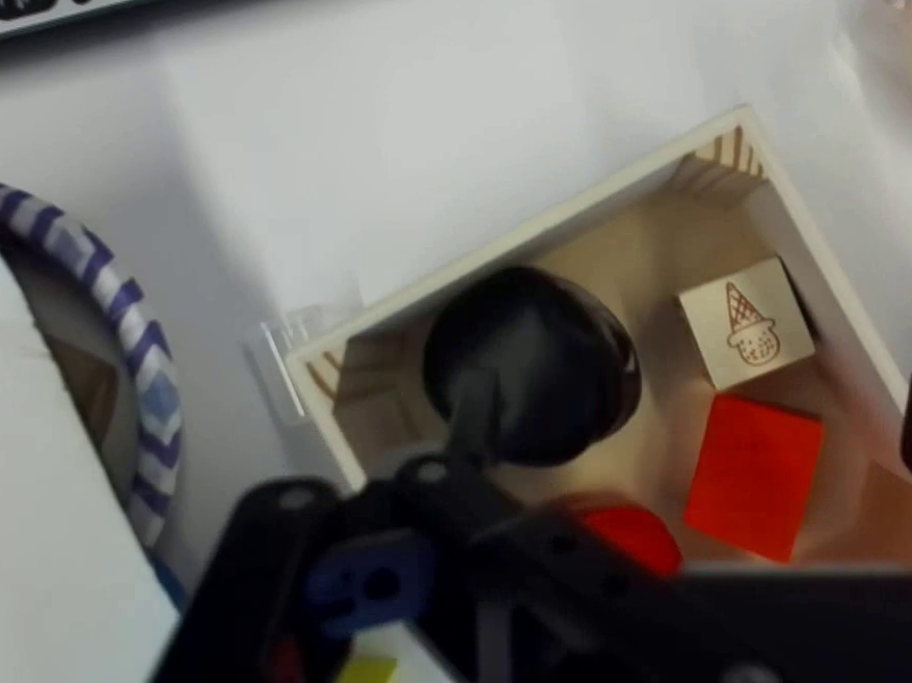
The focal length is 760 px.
Input: Check whether the width of the pale cube at (748, 323) is under 2 centimetres.
Output: no
